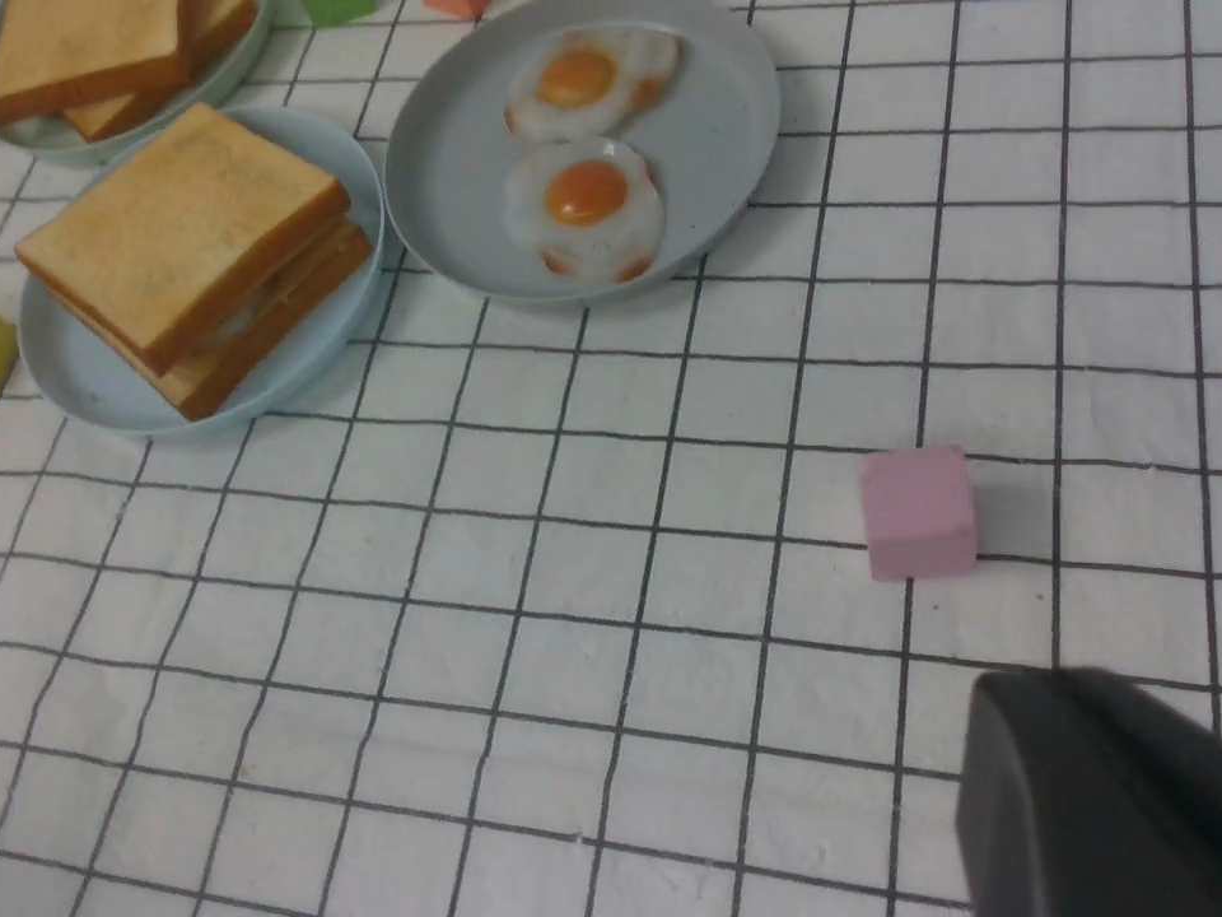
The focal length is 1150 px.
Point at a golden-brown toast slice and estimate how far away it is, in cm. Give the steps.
Location: (175, 237)
Endpoints: (87, 312), (275, 145)
Size in pixels = sqrt((275 - 87)**2 + (312 - 145)**2) = 251 px
Actual size ~ 11.3 cm
Distance from the camera = focal length * actual size / size in pixels = 1150 * 11.3 / 251 = 51.8 cm
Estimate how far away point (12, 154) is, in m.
0.645
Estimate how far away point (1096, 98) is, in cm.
48.5
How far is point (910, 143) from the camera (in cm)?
49.9
